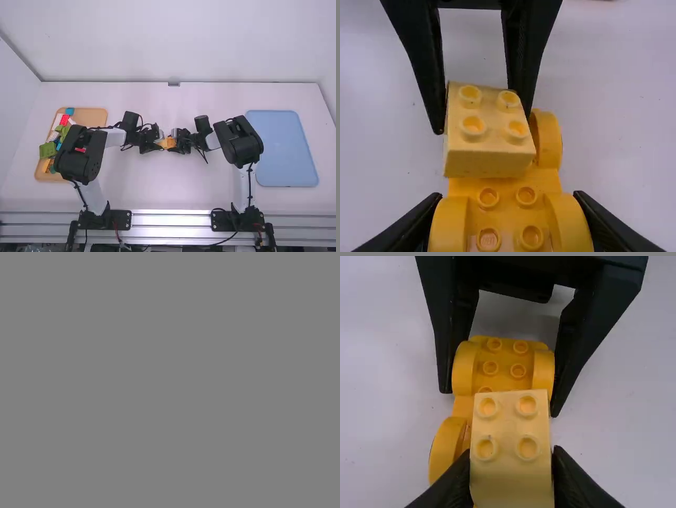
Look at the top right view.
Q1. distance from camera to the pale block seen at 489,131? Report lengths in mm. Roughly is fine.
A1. 77

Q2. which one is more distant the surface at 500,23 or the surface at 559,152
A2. surface at 500,23

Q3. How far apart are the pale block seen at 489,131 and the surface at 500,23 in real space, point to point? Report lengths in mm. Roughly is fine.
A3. 201

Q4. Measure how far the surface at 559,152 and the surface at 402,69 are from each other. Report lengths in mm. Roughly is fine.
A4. 148

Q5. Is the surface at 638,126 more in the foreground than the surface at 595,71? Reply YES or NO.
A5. YES

